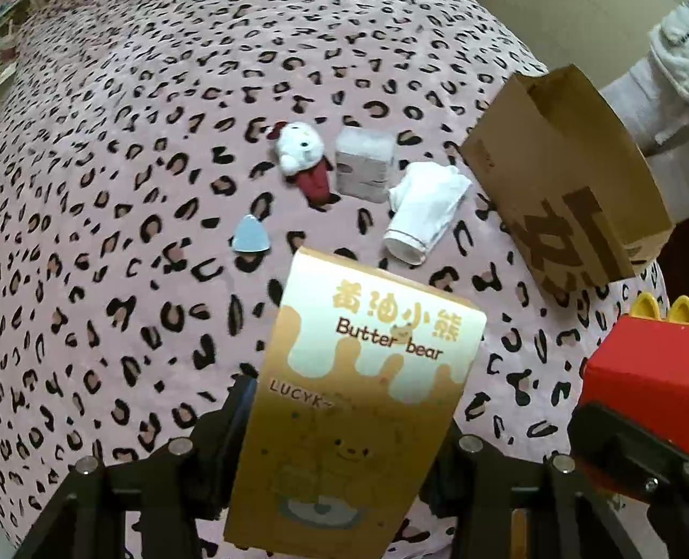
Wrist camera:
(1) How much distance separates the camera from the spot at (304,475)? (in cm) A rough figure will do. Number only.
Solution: 7
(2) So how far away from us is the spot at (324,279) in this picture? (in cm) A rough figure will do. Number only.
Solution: 7
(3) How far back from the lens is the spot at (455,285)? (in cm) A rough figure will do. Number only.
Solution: 38
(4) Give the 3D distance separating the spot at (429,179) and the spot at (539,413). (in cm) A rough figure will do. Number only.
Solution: 32
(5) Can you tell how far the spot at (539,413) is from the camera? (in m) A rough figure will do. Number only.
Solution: 0.35
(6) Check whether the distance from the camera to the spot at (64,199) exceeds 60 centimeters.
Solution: No
